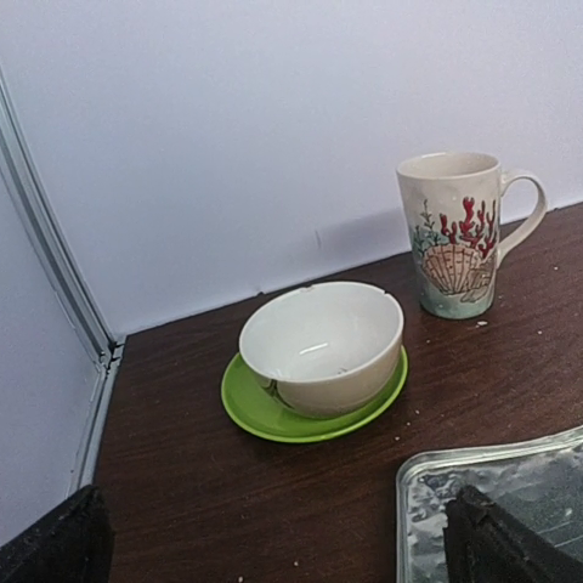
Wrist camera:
- Would telling the robot to swing its gripper leftward in the camera frame send it away from it or toward it, with respect to the shell-print mug?
- Away from it
- If the wrist camera were remounted upside down, on which side of the shell-print mug would the gripper show up in its photos, left or right?
- Right
